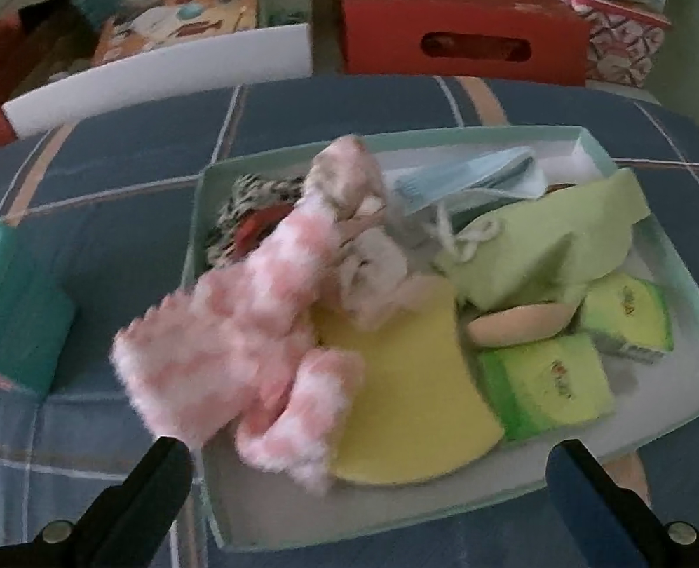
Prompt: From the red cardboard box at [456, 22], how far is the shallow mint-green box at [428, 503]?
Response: 50.1 centimetres

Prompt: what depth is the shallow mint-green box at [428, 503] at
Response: 17.7 centimetres

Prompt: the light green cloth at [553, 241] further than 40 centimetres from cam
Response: no

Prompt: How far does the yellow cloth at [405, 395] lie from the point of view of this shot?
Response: 17.5 centimetres

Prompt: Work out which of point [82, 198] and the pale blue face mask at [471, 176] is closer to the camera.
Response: the pale blue face mask at [471, 176]

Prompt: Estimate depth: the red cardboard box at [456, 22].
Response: 44.0 centimetres

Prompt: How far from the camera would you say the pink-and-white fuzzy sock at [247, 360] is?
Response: 15.1 centimetres

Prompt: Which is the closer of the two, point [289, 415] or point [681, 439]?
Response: point [289, 415]

